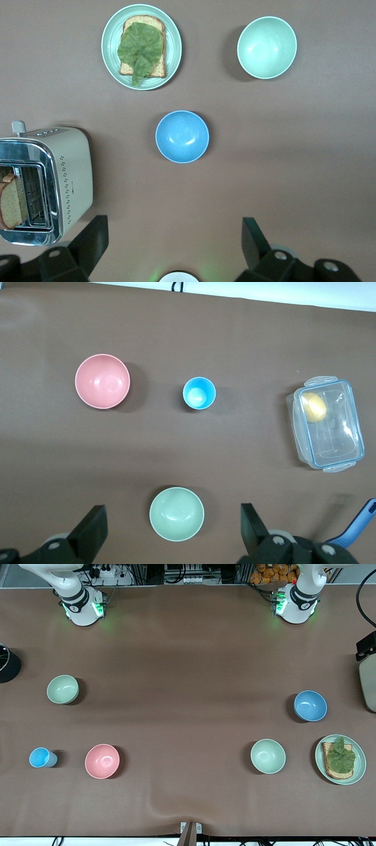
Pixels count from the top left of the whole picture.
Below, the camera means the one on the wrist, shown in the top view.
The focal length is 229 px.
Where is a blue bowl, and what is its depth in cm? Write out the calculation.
Position in the image: (182, 136)
Edge pixels: (155, 136), (209, 136)
Size in the image = 209 - 155 = 54 px
Actual size ≈ 13.8 cm
Depth = focal length × actual size / size in the image = 229 × 13.8 / 54 = 58.5 cm
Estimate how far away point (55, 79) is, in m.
0.604
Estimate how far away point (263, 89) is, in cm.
59.0
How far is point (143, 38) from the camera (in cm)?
54.7
